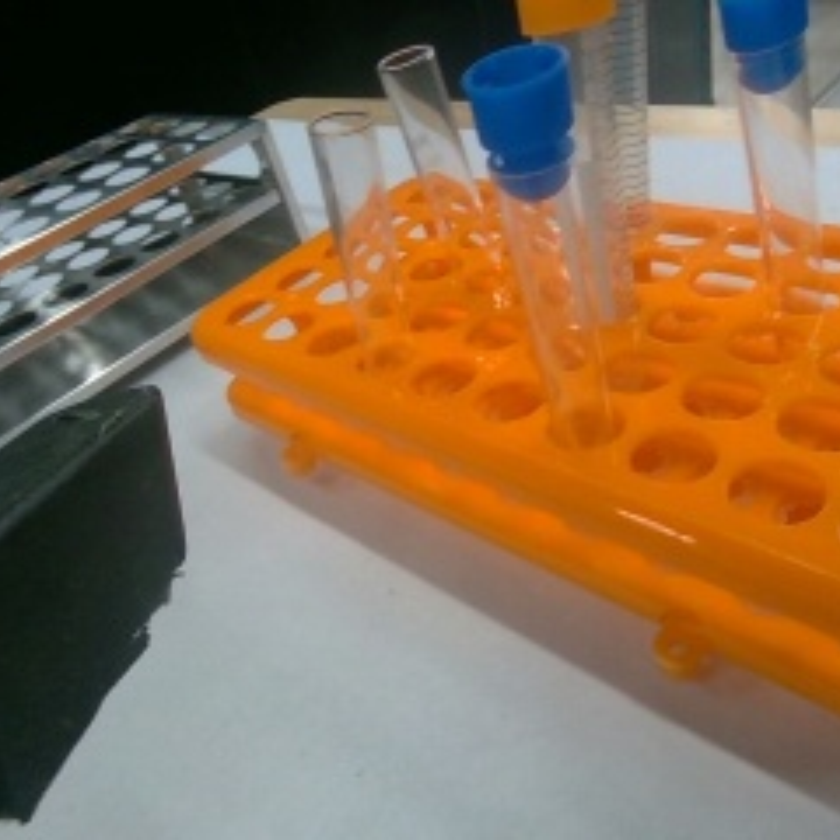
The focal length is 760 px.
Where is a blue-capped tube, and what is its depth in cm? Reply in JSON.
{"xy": [768, 64], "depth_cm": 15.1}
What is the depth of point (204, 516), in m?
0.25
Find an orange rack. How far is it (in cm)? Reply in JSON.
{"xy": [719, 519], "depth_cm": 14.6}
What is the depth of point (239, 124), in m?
0.34
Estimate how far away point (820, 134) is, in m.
0.43
